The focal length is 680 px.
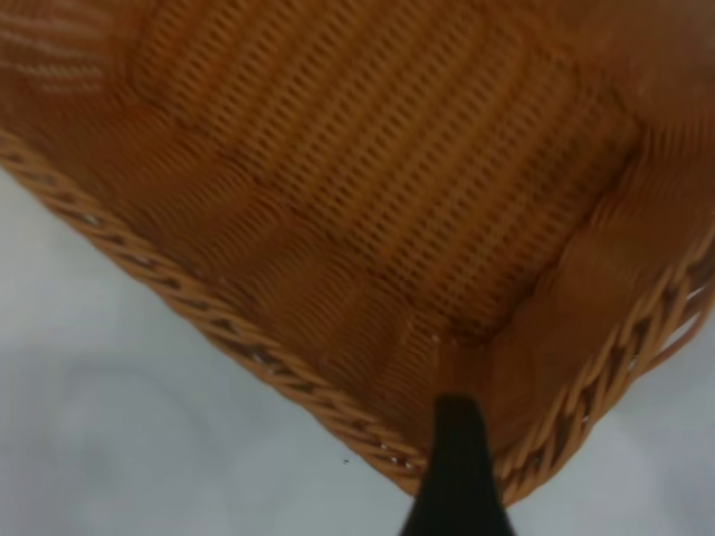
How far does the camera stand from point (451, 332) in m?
0.31

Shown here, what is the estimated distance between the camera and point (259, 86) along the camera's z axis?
1.024 feet

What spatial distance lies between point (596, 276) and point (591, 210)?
0.150ft

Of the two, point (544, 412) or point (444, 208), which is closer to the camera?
point (544, 412)

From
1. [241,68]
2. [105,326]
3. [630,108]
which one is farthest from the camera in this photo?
[105,326]

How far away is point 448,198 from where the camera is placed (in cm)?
30.0

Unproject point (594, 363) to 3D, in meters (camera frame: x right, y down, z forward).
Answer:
(0.074, 0.027, 0.208)

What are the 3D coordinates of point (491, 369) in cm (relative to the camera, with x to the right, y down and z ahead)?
(5.7, 3.9, 28.0)

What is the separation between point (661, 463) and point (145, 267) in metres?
0.23

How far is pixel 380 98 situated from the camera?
301 mm

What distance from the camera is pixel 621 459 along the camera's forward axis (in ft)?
0.99

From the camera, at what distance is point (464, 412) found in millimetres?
116

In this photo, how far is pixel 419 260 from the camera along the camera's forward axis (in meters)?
0.30

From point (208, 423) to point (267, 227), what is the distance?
0.365 feet

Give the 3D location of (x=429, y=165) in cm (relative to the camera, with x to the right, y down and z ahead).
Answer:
(3.4, -4.8, 30.0)

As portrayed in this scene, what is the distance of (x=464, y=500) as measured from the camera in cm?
9.0

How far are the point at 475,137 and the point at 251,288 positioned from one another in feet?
0.38

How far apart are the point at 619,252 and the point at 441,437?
16.9 centimetres

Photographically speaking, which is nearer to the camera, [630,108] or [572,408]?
[572,408]

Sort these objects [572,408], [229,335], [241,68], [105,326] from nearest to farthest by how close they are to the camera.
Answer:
[572,408], [229,335], [241,68], [105,326]

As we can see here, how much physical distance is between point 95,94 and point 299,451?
193 millimetres

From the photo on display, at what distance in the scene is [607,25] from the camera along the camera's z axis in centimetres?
26.0

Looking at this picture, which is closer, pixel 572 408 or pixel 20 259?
pixel 572 408
